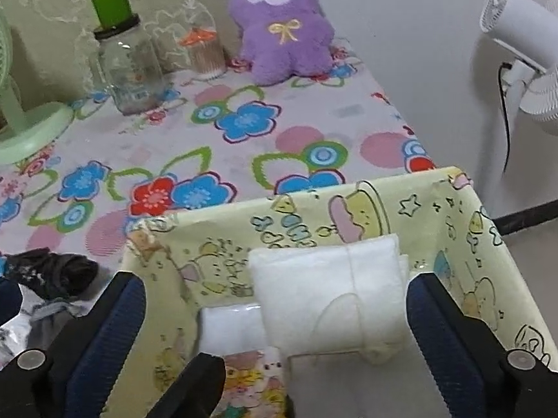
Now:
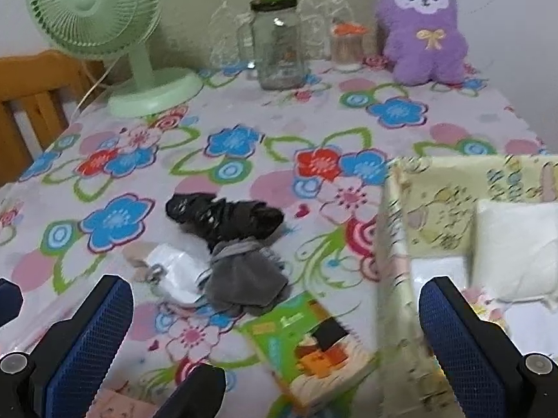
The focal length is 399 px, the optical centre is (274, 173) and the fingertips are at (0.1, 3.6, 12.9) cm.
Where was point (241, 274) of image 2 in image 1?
[49, 338]
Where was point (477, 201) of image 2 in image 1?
[249, 251]
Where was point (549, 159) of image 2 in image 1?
[339, 191]
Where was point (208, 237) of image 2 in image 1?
[41, 294]
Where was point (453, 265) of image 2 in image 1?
[251, 315]
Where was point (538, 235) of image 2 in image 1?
[323, 290]
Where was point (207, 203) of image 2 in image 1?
[32, 263]
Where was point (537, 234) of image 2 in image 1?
[322, 288]
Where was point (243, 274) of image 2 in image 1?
[50, 337]
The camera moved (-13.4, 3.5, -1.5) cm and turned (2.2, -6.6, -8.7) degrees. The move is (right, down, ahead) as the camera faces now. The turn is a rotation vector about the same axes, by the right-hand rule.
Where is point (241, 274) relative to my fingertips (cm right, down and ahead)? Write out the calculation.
Match in image 1: (49, 338)
Lens distortion: too large to triangulate
Depth ≈ 27.1 cm
Right of the camera ≈ -2.3 cm
Down from the camera ≈ 7.1 cm
From the fingertips = (right, down, depth) - fingertips = (-2.3, 7.1, 27.1) - (0.1, 3.6, 12.9) = (-2.4, 3.5, 14.2) cm
Between the fingers? no
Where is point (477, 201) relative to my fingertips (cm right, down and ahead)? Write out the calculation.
Match in image 1: (249, 251)
Lens distortion: too large to triangulate
Depth ≈ 24.8 cm
Right of the camera ≈ 13.9 cm
Down from the camera ≈ 1.9 cm
From the fingertips = (right, down, depth) - fingertips = (13.9, 1.9, 24.8) - (0.1, 3.6, 12.9) = (13.8, -1.7, 11.9) cm
Between the fingers? no
